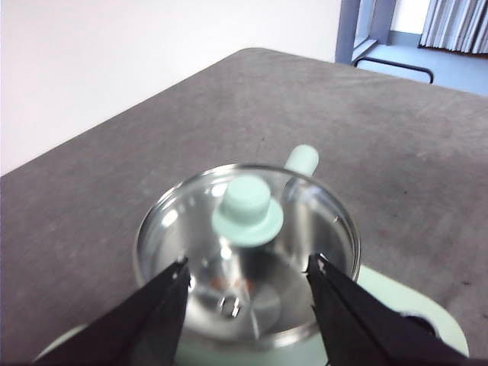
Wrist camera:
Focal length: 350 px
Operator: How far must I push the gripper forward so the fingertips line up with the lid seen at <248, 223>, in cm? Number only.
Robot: 8.6
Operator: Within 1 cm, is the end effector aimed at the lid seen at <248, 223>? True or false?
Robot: false
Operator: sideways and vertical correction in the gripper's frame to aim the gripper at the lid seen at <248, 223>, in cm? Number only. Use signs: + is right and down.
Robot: -0.1, 3.1
